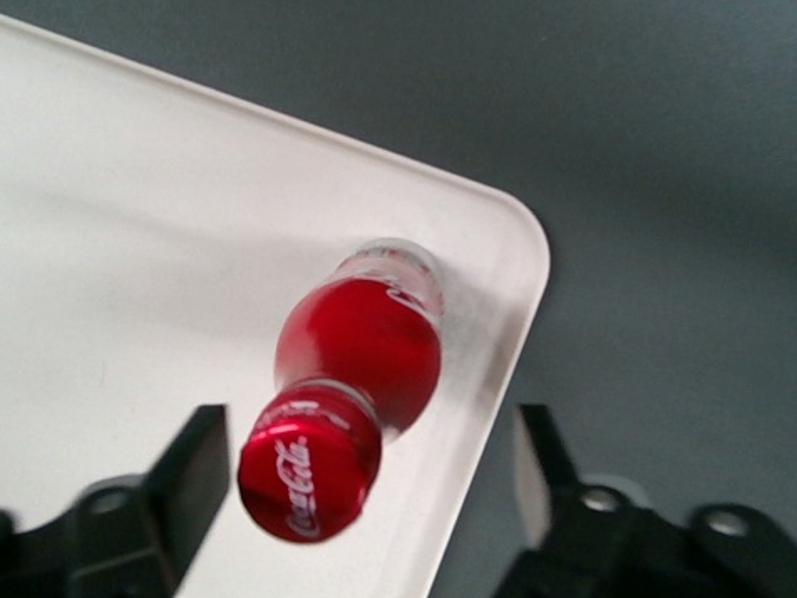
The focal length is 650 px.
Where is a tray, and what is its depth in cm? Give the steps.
Position in the image: (97, 231)
Endpoints: (72, 496), (215, 92)
Apparent size = sqrt((215 - 72)^2 + (496 - 92)^2) = 429 px
Physical size: about 21.5 cm
Distance = focal length * physical size / apparent size = 650 * 21.5 / 429 = 32.6 cm
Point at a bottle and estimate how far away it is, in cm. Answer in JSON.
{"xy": [357, 359], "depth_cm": 18.4}
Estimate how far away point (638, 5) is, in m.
0.295
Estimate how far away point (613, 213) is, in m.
0.302
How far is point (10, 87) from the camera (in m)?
0.310
